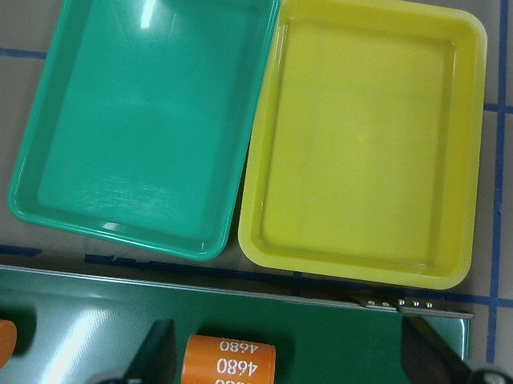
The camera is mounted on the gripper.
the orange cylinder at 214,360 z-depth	33.4 cm
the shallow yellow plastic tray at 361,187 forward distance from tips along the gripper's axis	29.0 cm
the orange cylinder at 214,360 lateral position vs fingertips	left: 5.2 cm
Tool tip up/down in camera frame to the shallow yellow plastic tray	up
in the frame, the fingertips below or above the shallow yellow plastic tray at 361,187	below
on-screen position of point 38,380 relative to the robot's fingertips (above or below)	below
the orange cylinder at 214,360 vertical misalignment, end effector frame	down: 11.2 cm
